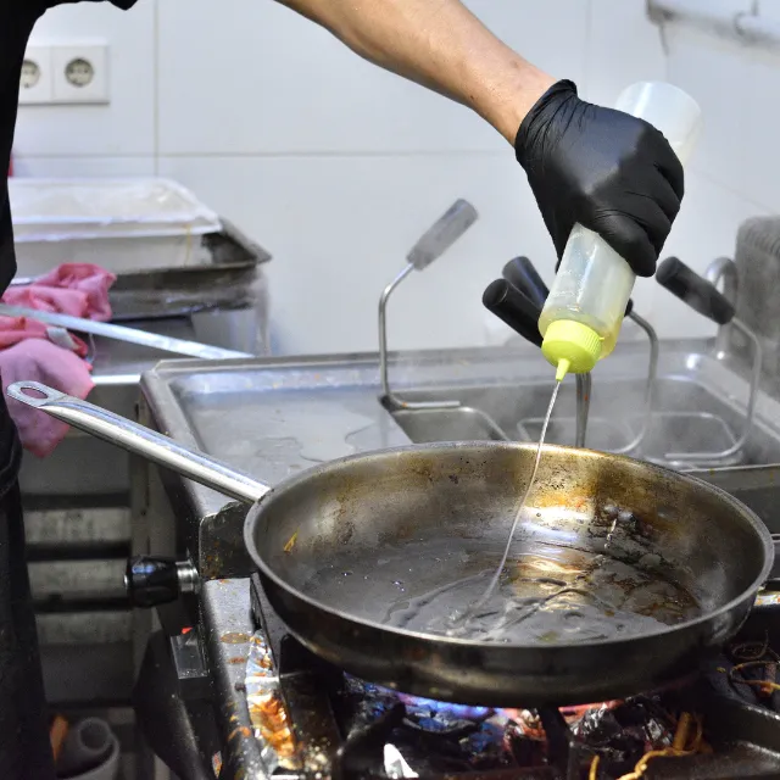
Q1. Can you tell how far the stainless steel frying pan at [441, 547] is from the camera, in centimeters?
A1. It's about 118 cm away.

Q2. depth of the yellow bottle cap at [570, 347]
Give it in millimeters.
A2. The depth is 1164 mm.

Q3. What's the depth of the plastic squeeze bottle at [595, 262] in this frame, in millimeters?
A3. Roughly 1198 mm.

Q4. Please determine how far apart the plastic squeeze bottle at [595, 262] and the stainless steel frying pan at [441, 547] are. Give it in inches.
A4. Close to 9 in.

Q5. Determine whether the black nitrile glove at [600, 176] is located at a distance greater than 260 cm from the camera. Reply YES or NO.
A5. NO.

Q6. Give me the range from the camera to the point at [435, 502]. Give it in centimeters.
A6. Roughly 119 cm from the viewpoint.

